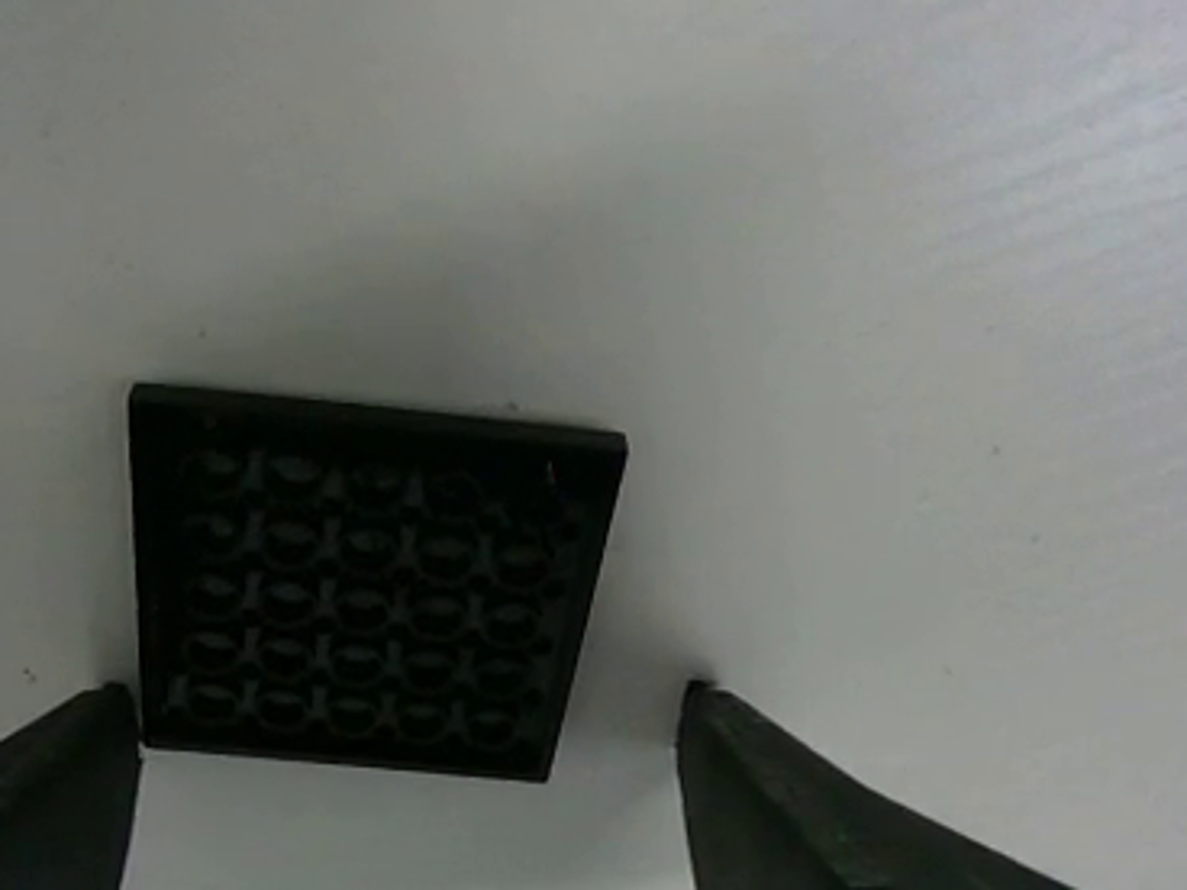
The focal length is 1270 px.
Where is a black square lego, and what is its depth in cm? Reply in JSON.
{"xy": [366, 575], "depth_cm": 13.3}
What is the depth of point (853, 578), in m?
0.137
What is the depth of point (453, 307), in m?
0.118
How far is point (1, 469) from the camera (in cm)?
12.9
